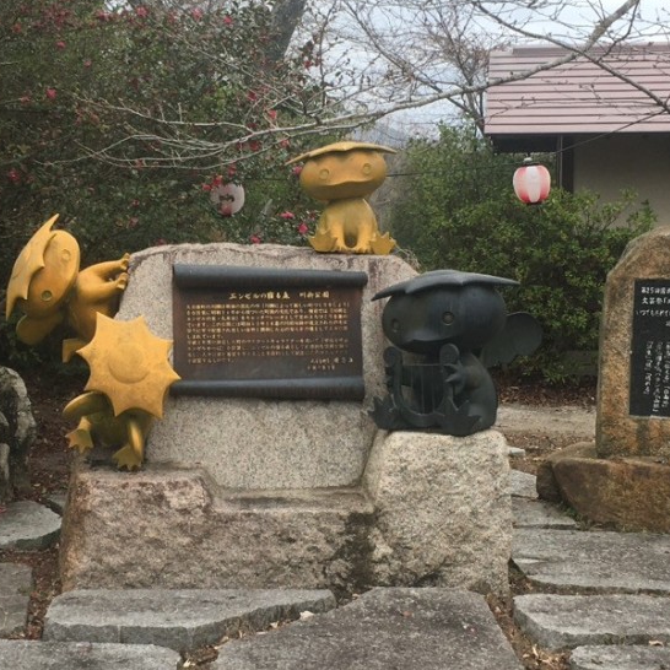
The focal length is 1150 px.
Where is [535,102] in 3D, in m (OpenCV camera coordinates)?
(1.97, -2.29, 11.44)

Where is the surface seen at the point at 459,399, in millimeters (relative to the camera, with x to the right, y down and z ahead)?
(464, 242, 4316)

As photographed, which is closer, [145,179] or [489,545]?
[489,545]

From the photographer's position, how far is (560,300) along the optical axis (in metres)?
11.1

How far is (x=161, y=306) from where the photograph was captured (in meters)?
4.59

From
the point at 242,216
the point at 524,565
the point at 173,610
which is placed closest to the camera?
the point at 173,610

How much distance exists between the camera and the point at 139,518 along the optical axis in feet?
13.6

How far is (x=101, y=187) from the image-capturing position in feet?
24.8

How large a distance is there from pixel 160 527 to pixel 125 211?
12.5 ft

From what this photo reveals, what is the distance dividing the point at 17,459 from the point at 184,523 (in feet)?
7.02

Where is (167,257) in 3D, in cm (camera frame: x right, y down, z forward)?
(-68, -31, 463)

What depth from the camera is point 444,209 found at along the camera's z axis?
468 inches

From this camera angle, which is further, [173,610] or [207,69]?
[207,69]

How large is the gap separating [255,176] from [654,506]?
12.1 feet

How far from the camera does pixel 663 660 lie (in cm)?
342

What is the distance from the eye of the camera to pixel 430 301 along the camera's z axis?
4.36m

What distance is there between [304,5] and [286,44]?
6.71ft

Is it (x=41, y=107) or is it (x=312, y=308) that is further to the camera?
(x=41, y=107)

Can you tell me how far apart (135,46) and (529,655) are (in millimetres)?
5224

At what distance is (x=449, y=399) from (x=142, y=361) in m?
1.15

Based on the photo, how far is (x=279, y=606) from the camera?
12.6ft

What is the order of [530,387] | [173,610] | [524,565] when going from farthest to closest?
[530,387]
[524,565]
[173,610]

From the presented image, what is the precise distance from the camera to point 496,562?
14.0 feet
